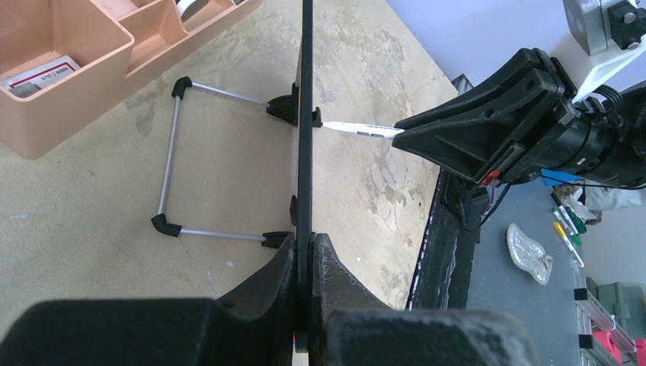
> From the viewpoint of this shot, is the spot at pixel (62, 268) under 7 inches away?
No
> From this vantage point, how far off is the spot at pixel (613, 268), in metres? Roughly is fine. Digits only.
0.85
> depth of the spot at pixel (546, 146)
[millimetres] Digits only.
245
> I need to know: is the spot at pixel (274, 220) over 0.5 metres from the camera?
No
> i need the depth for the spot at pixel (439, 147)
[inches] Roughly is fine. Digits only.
11
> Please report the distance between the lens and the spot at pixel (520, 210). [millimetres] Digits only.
723
